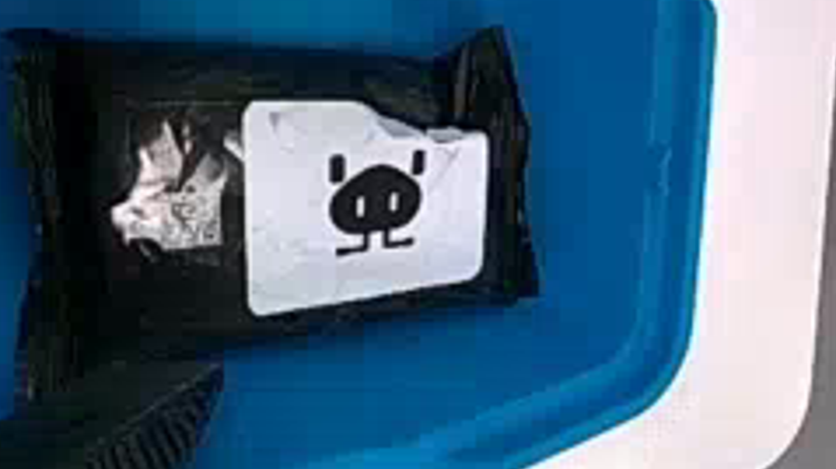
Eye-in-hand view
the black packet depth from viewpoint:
175 millimetres
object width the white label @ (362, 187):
66 millimetres
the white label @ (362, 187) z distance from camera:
196 millimetres
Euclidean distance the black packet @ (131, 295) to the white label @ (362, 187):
59 millimetres
